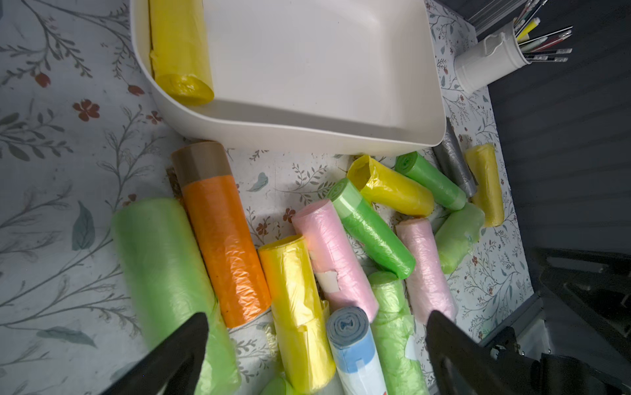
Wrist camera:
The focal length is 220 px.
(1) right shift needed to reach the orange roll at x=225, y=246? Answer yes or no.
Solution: no
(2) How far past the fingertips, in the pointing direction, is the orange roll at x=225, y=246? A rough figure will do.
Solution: 3 inches
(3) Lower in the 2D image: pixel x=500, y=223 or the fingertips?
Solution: the fingertips
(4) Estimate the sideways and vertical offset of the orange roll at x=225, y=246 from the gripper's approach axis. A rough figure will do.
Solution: left by 3 inches, down by 1 inch
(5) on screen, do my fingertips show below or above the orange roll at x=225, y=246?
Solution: below
